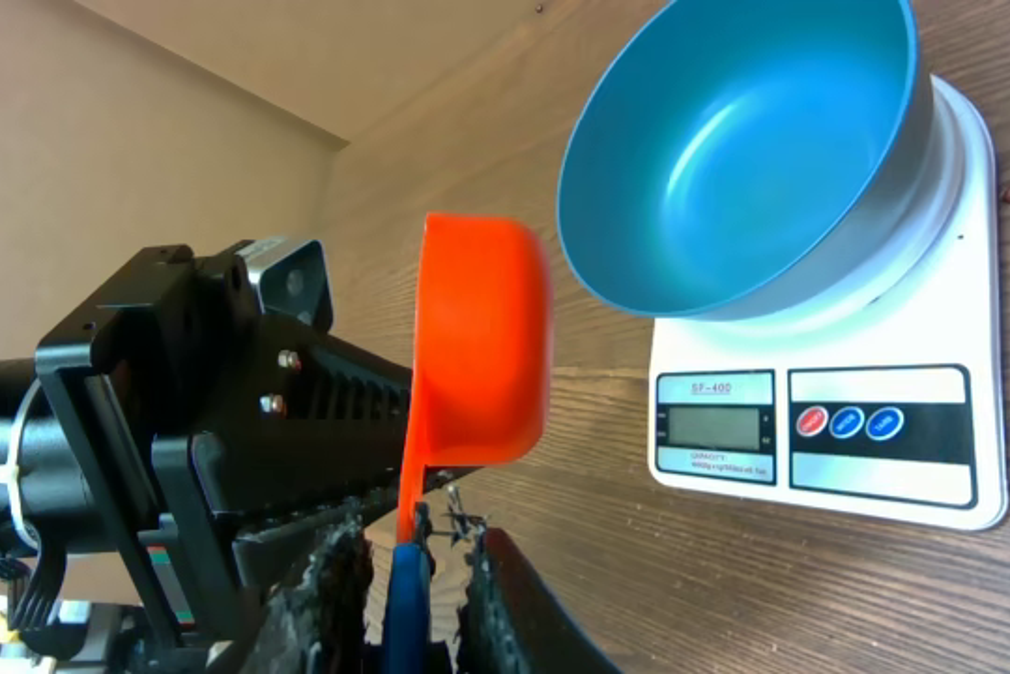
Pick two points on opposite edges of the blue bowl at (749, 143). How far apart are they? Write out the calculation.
Actual span ≈ 16.0 cm
Opposite edges: (565, 159), (923, 159)
Span in pixels = 923 − 565 = 358 px
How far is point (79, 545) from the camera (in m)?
0.15
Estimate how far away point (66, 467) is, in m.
0.14
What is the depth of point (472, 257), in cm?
12.8
